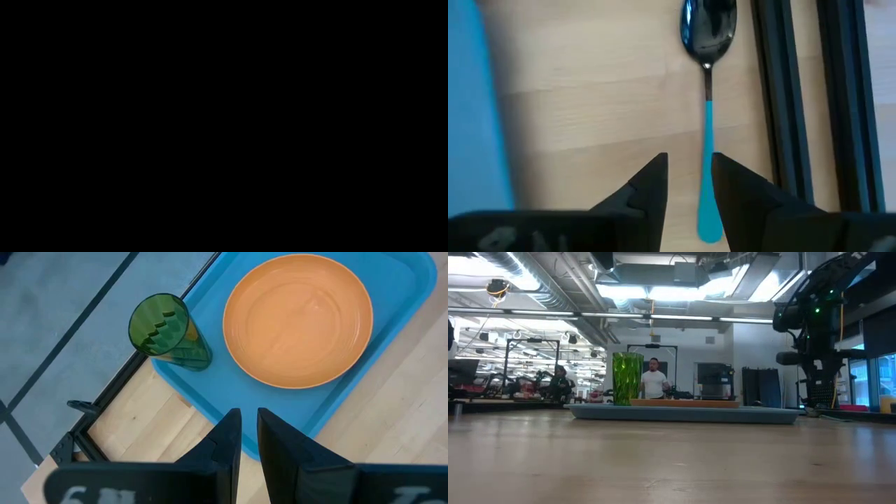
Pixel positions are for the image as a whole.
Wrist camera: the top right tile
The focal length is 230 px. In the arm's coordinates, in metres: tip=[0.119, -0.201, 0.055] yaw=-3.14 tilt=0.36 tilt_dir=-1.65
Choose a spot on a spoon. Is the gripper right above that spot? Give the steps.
Spoon: pixel (708, 105)
Going straight down, the gripper lands at: (681, 148)
Offset right in the picture: about 0.022 m
Offset up in the picture: about 0.036 m
Picture right, in the arm's axes = (cos(yaw), sin(yaw)) = (cos(-3.14), sin(-3.14)) = (-1.000, -0.002)
Picture up, in the arm's axes = (-sin(yaw), cos(yaw)) = (0.002, -1.000)
Move = offset right * picture right + offset up * picture up = 0.022 * (-1.000, -0.002) + 0.036 * (0.002, -1.000) = (-0.022, -0.036) m
Goal = tip + move = (0.119, -0.201) + (-0.022, -0.036) = (0.097, -0.237) m
Distance to move = sqrt((-0.022)^2 + (-0.036)^2) = 0.042 m
Lined up (within 0.02 m)? 0.042 >= 0.02, so no
